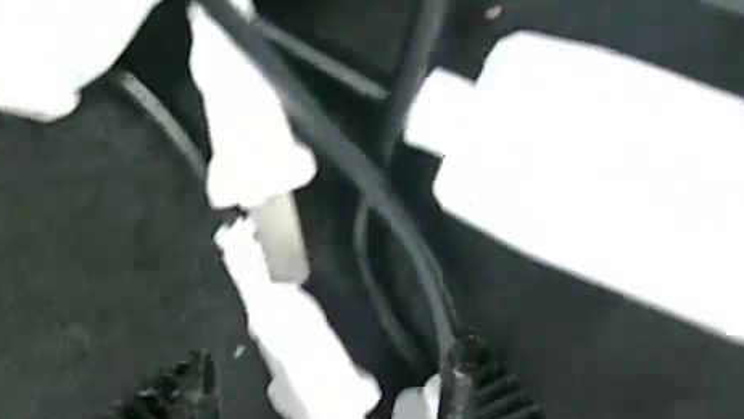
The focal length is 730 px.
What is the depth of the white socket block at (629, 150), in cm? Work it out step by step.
Actual size ≈ 2.9 cm
Opposite edges: (582, 277), (660, 69)
Size in pixels = √((660 − 582)² + (277 − 69)²) = 222 px
Depth = focal length × actual size ÷ size in pixels = 730 × 2.9 ÷ 222 = 9.5 cm
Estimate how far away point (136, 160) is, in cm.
12.5
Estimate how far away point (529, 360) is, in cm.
14.1
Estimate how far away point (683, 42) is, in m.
0.111
